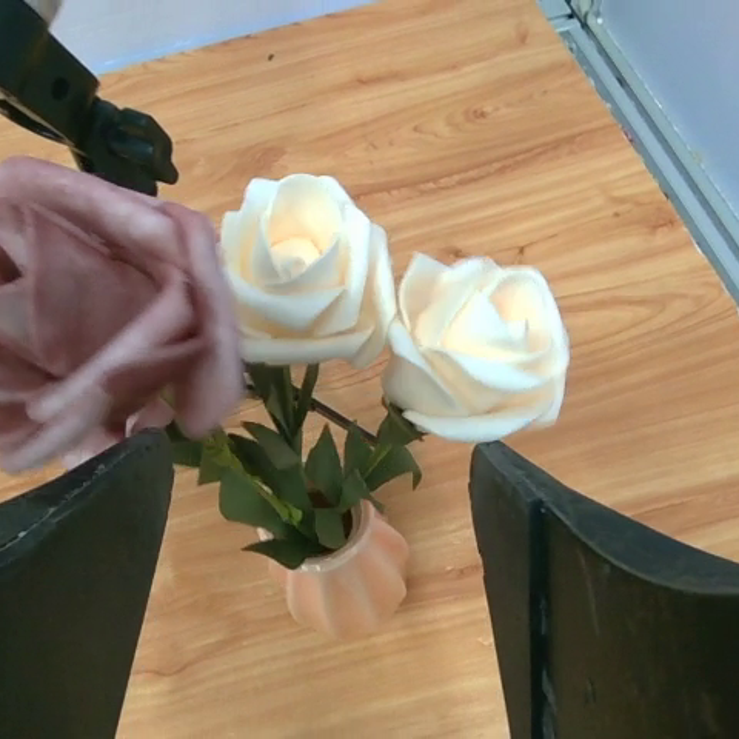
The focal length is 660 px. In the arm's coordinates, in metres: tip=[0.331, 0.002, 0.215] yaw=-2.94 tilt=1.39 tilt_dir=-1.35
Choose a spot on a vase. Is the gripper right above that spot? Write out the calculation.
Vase: pixel (344, 588)
Spot straight below the gripper: (349, 527)
Gap right in the picture ≈ -0.005 m
Gap up in the picture ≈ -0.012 m
Picture right, in the arm's axes = (cos(yaw), sin(yaw)) = (cos(-2.94), sin(-2.94)) = (-0.980, -0.200)
Picture up, in the arm's axes = (-sin(yaw), cos(yaw)) = (0.200, -0.980)
Move = gap right × picture right + gap up × picture up = -0.005 × (-0.980, -0.200) + (-0.012) × (0.200, -0.980) = (0.002, 0.013) m
Target = tip + move = (0.331, 0.002) + (0.002, 0.013) = (0.333, 0.015) m
Length of the move = √(0.002² + 0.013²) = 0.013 m
Lined up (within 0.02 m)? 0.013 < 0.02, so yes
